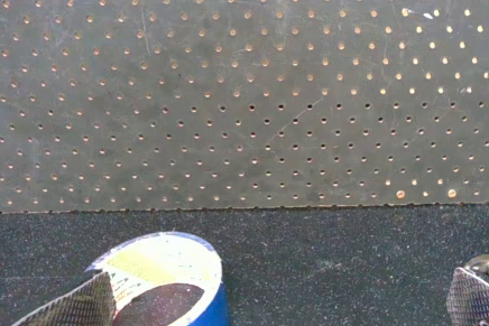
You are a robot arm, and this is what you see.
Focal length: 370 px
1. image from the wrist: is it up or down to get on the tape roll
The answer is down.
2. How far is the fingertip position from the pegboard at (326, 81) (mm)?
The pegboard is 239 mm away.
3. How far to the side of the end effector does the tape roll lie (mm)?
Roughly 59 mm to the left for the tape roll.
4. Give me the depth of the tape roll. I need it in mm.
The depth is 208 mm.
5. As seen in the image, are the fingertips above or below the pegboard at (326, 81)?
The fingertips appear below the pegboard at (326, 81) in the image.
